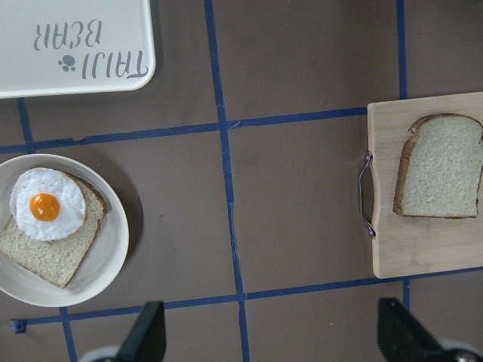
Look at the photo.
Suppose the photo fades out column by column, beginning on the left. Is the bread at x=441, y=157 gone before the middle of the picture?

no

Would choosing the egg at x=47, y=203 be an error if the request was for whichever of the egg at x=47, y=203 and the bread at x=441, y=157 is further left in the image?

no

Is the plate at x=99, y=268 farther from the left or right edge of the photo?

right

